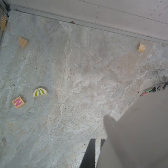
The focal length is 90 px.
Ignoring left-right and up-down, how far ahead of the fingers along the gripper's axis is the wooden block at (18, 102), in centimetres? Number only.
22.3

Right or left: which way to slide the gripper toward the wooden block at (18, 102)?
left

